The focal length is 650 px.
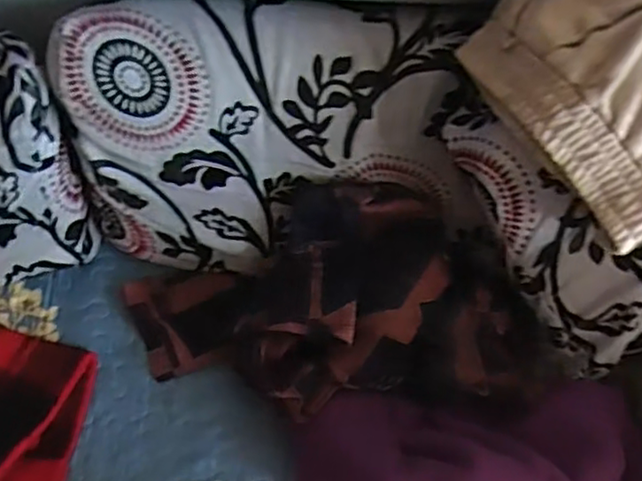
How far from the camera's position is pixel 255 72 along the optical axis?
0.654m

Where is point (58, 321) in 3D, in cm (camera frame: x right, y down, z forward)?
(-32.1, 9.9, 79.8)

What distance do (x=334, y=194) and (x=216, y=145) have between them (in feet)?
0.439

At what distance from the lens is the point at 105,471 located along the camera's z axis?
72.6cm

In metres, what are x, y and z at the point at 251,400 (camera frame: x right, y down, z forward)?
(-0.081, 0.188, 0.766)

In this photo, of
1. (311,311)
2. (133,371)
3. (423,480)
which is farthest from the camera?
(133,371)

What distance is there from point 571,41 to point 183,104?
0.363 m

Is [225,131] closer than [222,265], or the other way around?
[225,131]

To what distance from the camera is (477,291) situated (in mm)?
702

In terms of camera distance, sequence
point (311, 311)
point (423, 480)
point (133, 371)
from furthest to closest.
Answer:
point (133, 371), point (311, 311), point (423, 480)

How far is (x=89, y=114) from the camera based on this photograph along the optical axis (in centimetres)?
65.2

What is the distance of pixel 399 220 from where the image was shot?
0.687m

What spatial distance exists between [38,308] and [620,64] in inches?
27.02

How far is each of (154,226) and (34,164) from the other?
0.146 meters

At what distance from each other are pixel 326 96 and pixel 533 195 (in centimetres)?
22.7

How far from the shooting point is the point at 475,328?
0.691 m

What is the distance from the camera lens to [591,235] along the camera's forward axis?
608 mm

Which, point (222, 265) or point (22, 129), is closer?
point (22, 129)

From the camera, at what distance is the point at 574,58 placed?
20.84 inches

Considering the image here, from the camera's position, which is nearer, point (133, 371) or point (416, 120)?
point (416, 120)

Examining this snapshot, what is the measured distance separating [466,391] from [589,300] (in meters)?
0.157

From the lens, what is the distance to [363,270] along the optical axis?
69.2 centimetres

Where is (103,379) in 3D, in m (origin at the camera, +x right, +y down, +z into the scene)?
(-0.257, 0.165, 0.772)
